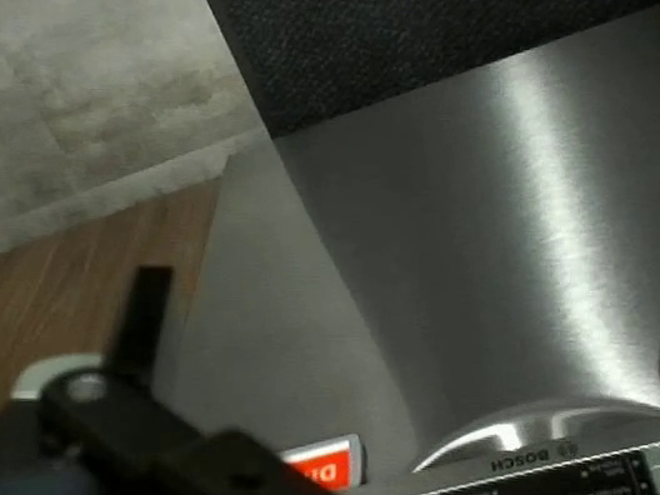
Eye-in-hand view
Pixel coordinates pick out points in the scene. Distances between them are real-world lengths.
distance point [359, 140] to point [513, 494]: 596 millimetres
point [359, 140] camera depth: 1078 millimetres
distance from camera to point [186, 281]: 976 millimetres
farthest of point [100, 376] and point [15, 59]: Point [15, 59]
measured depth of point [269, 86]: 1210 millimetres
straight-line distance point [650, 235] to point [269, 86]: 615 millimetres
